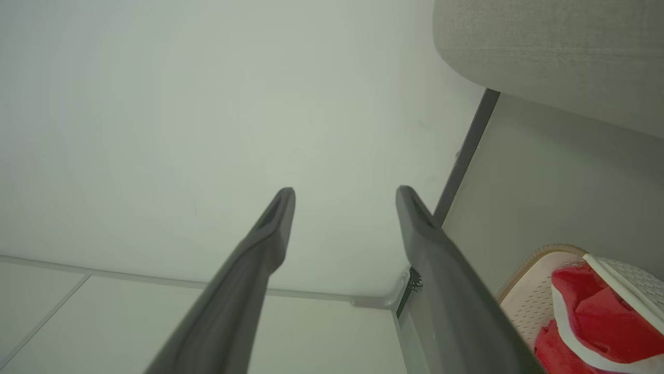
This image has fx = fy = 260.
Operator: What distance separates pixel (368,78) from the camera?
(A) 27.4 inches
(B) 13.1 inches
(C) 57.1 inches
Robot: (A)
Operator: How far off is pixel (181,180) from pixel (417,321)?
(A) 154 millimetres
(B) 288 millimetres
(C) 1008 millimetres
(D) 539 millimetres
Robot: (C)
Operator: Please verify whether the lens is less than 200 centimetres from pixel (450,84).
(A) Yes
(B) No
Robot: (A)
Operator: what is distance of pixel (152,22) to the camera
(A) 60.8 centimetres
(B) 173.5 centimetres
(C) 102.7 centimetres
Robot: (A)
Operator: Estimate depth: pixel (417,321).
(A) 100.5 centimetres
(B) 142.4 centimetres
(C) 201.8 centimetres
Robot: (A)
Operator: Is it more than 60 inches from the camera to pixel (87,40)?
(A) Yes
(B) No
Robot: (B)
